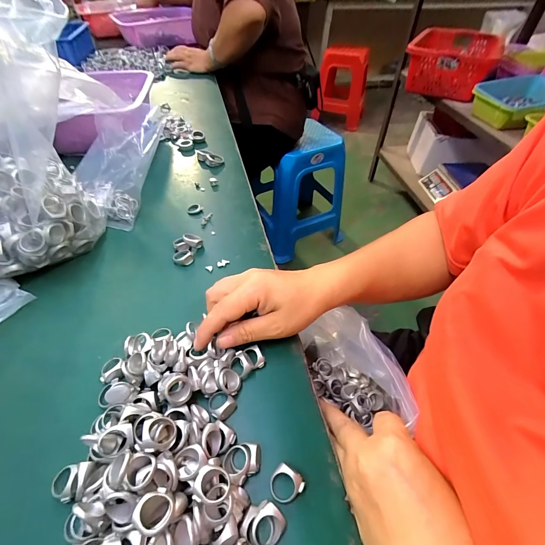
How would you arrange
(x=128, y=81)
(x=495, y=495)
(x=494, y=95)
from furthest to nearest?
(x=494, y=95) → (x=128, y=81) → (x=495, y=495)

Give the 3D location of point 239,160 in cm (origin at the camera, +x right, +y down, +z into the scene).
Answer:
(-5.8, -20.1, 52.6)

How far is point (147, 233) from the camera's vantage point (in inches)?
15.79

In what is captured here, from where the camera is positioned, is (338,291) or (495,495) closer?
(495,495)

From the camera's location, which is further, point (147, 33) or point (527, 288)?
point (147, 33)

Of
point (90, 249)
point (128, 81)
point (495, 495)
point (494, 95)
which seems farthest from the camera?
point (494, 95)

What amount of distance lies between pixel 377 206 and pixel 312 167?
0.679 m

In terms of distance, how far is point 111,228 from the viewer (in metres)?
0.409

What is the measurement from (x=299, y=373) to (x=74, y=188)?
1.117ft

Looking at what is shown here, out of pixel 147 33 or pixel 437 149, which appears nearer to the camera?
pixel 147 33

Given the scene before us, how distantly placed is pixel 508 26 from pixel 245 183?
2250mm

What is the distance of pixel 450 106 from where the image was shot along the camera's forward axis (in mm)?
1028

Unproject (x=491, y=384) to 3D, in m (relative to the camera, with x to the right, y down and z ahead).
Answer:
(0.135, 0.069, 0.181)

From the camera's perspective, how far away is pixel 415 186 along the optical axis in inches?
56.79

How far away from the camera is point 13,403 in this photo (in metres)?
0.252

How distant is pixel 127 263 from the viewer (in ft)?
1.194

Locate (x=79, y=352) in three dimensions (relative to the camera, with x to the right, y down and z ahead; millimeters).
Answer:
(-188, 78, 285)

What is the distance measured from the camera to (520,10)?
1657mm

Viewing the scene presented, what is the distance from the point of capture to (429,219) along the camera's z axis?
1.078ft

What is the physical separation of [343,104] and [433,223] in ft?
6.301

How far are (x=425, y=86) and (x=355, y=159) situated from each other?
0.834 m

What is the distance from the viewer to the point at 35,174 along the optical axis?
354mm

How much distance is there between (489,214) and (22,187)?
47.3cm
